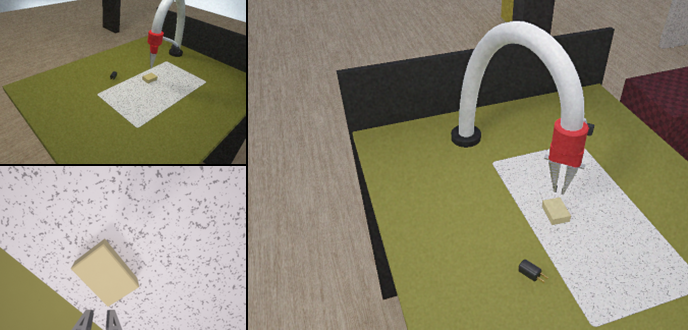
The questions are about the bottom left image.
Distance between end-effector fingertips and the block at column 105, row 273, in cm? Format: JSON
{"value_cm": 5.2}
